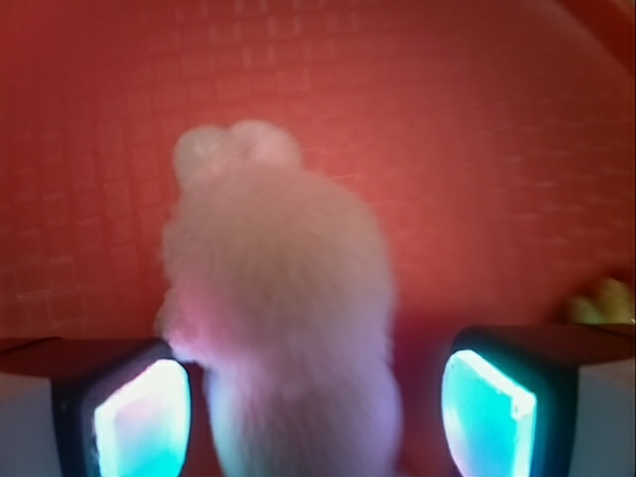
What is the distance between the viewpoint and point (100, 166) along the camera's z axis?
0.081m

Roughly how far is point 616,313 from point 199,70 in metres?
0.133

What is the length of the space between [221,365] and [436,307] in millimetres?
57

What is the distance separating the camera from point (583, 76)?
100mm

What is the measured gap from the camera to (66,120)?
81 mm

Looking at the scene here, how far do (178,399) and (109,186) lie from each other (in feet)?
0.184

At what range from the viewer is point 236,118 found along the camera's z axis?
0.282 feet

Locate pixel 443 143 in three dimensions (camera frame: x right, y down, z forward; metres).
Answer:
(0.035, -0.026, 0.092)

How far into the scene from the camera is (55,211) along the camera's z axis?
3.12 inches

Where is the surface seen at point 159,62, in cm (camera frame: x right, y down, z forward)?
(-4.3, -4.8, 8.5)

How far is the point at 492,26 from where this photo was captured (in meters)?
0.097

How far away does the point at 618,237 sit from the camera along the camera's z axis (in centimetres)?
9.8

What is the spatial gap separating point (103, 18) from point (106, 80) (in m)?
0.020

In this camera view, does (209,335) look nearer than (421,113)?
Yes

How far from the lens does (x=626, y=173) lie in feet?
0.326

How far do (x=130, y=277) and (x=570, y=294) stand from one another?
12.3 centimetres

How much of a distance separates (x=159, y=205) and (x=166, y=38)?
47mm

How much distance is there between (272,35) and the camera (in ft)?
0.291

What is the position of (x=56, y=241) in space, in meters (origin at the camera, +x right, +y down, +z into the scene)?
(-0.068, 0.001, 0.079)

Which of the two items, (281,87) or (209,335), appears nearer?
(209,335)
